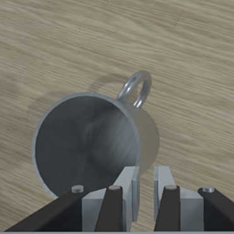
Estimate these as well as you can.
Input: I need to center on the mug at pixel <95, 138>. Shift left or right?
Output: left
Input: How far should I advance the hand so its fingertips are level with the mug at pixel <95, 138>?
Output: 16.0 cm
